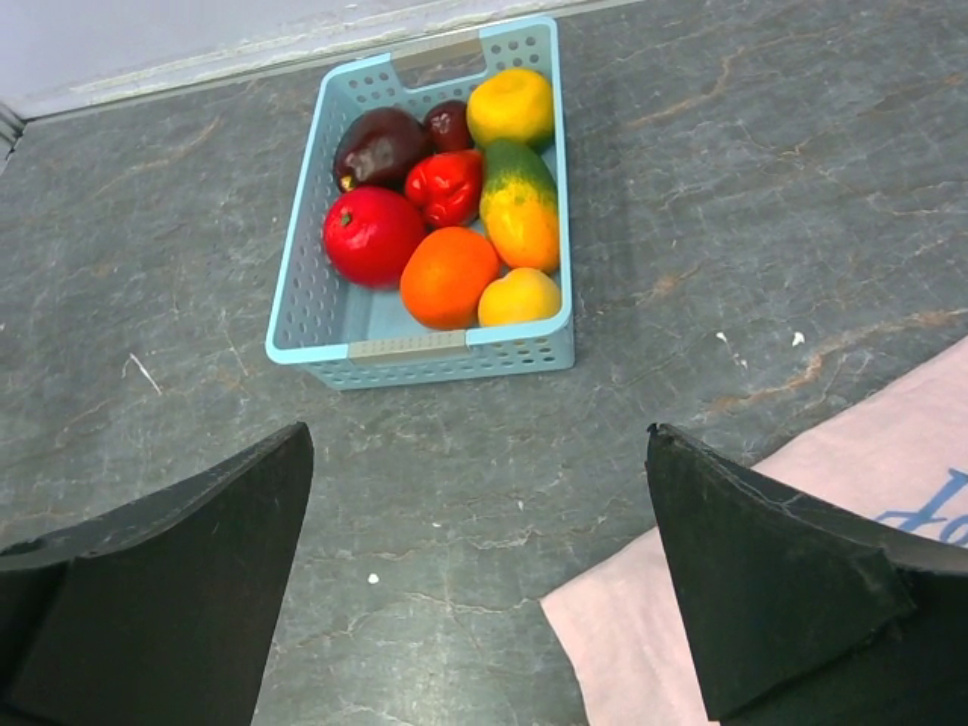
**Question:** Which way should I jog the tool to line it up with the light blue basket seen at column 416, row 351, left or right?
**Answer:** left

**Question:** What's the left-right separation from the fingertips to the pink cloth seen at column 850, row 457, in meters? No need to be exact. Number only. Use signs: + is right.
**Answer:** 0.21

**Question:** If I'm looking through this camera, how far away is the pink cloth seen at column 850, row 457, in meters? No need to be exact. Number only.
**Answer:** 0.33

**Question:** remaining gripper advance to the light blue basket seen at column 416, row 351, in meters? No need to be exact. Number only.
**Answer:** 0.16

